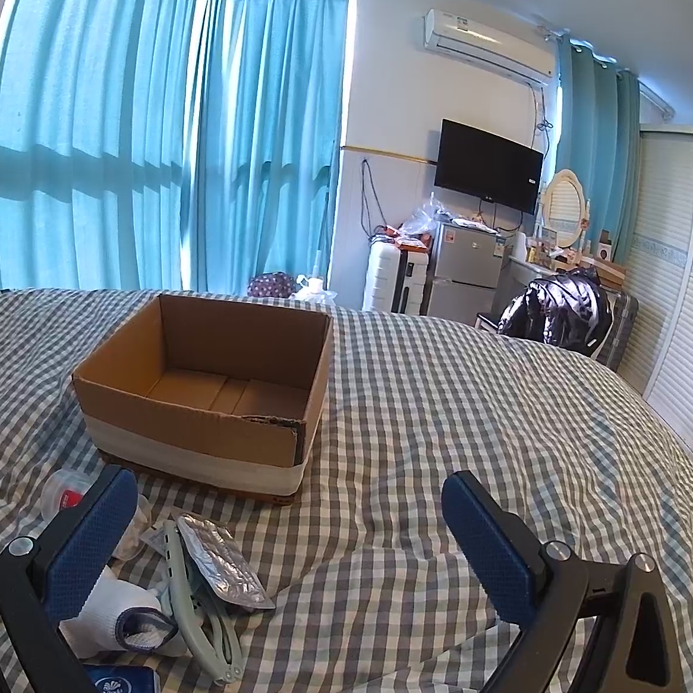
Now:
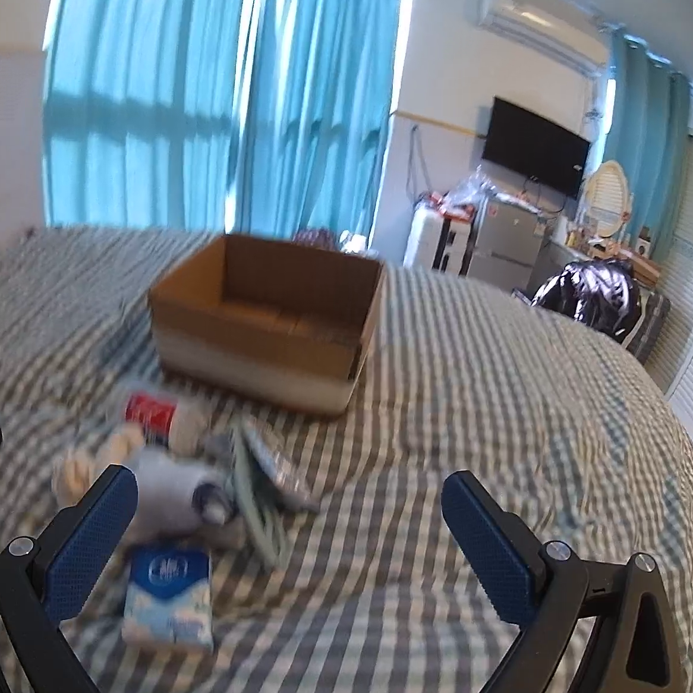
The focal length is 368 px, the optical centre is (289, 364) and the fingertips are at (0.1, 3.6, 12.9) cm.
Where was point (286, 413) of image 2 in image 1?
[234, 500]
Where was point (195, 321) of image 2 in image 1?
[123, 406]
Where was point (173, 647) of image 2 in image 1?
out of view
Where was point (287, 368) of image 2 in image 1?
[226, 453]
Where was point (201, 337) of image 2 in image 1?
[129, 425]
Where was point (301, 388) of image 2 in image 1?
[245, 474]
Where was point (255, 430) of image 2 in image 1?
[194, 529]
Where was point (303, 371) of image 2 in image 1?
[244, 457]
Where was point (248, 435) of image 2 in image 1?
[185, 538]
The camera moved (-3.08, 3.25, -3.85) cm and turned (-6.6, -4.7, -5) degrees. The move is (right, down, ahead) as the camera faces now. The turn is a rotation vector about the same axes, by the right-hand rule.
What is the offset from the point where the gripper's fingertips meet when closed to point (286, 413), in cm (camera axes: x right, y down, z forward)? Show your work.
In image 1: (234, 500)
Lens distortion: too large to triangulate
Depth by eye ≈ 38.5 cm
Right of the camera = (x - centre x) × depth / focal length = (286 - 289) × 38.5 / 368 = -0.3 cm
Down from the camera = (y - centre y) × depth / focal length = (413 - 364) × 38.5 / 368 = 5.1 cm
From the fingertips = (right, down, depth) - fingertips = (-0.3, 5.1, 38.5) - (0.1, 3.6, 12.9) = (-0.4, 1.5, 25.6) cm
Between the fingers? no
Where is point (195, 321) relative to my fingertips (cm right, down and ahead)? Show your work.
In image 1: (123, 406)
Lens distortion: too large to triangulate
Depth by eye ≈ 33.5 cm
Right of the camera ≈ -8.8 cm
Down from the camera ≈ -4.0 cm
From the fingertips = (right, down, depth) - fingertips = (-8.8, -4.0, 33.5) - (0.1, 3.6, 12.9) = (-8.9, -7.6, 20.6) cm
Between the fingers? no
